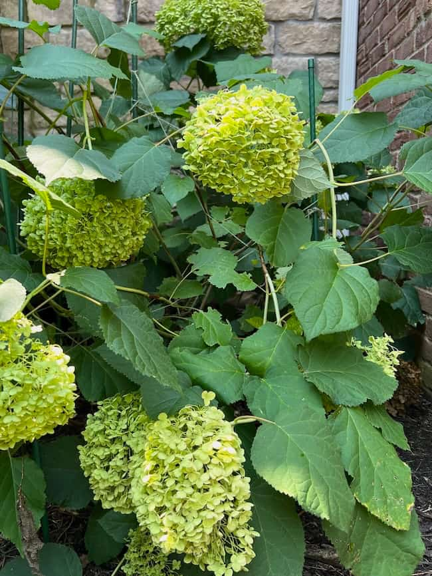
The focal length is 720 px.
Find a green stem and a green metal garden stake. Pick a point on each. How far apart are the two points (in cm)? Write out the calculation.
Green stem: pixel (332, 187), depth ≈ 101.5 cm
Green metal garden stake: pixel (313, 134), depth ≈ 117.1 cm
Gap in the image plane ≈ 10.9 cm
Depth gap = 117.1 − 101.5 = 15.6 cm
Total distance = √(gap in the image plane² + depth gap²) = √(10.9² + 15.6²) = 19.0 cm
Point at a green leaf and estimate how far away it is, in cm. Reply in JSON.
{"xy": [304, 463], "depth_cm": 84.2}
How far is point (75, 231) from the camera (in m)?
0.970
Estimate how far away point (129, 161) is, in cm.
98.5
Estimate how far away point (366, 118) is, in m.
1.096
